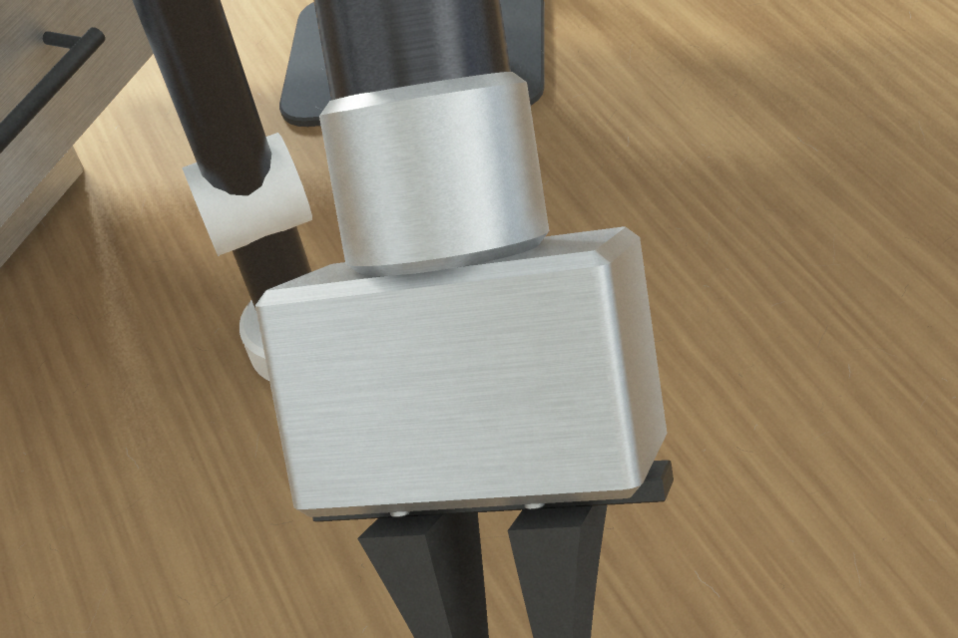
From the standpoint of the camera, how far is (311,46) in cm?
107.4

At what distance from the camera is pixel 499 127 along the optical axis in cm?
28.0

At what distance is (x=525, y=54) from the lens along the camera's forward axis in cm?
102.9

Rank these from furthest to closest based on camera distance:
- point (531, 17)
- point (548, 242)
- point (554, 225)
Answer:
point (531, 17) > point (554, 225) > point (548, 242)

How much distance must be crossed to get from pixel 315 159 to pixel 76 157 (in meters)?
0.198

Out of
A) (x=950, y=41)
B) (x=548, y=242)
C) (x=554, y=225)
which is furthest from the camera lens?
(x=950, y=41)

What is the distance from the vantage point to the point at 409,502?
29.4cm

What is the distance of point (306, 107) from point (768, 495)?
19.93 inches

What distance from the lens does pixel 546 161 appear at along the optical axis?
954 millimetres

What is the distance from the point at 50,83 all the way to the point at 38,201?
280 millimetres

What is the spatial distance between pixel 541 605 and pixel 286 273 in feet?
1.675

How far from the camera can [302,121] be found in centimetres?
101.2

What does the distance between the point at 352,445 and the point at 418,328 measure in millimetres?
34

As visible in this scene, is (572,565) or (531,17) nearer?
(572,565)

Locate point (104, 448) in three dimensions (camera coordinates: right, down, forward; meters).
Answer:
(-0.249, 0.086, 0.825)

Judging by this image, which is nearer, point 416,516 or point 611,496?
point 611,496

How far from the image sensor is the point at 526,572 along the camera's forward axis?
0.295 metres

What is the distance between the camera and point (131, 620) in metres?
0.736

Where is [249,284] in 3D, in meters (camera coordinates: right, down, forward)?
(-0.146, -0.022, 0.789)

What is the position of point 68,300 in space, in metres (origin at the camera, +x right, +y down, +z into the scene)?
(-0.305, -0.014, 0.921)

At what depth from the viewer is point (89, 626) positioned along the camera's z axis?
0.737 meters

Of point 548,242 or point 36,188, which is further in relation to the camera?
point 36,188

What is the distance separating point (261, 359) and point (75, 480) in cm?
14.4
